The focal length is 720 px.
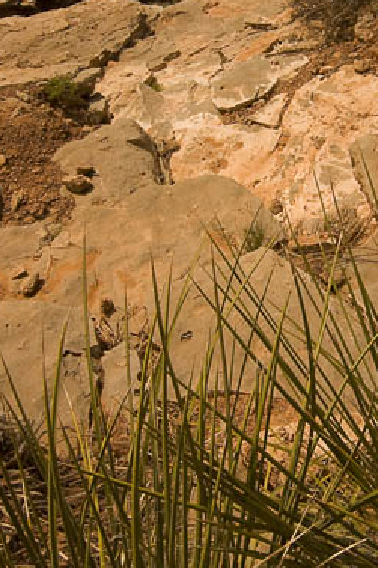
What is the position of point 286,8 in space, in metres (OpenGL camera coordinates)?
(0.71, 2.03, -5.03)

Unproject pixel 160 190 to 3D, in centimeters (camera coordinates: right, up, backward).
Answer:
(-13, 45, -340)

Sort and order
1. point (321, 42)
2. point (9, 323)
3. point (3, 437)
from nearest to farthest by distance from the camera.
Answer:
point (3, 437), point (9, 323), point (321, 42)

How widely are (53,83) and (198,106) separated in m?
0.93

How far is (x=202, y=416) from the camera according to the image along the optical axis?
1326 mm

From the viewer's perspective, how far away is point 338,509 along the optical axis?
4.13ft

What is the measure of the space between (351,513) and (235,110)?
3.09m

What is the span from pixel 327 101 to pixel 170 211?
1.13 metres

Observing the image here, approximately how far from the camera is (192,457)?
1257 millimetres

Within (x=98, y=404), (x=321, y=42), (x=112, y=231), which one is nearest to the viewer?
(x=98, y=404)

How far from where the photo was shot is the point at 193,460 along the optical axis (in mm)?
1266

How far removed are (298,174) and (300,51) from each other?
50.2 inches

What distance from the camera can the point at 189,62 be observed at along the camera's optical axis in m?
4.92

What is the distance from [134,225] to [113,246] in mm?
157

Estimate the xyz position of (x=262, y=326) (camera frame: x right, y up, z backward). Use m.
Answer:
(0.24, -0.13, -2.29)

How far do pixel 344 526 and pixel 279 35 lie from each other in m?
3.77

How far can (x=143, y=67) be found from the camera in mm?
5015

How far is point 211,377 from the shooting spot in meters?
2.31

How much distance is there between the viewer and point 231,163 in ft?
12.3

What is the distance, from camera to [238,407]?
2228 mm

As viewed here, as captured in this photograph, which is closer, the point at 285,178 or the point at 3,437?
the point at 3,437

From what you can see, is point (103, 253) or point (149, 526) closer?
point (149, 526)

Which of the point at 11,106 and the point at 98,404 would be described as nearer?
the point at 98,404
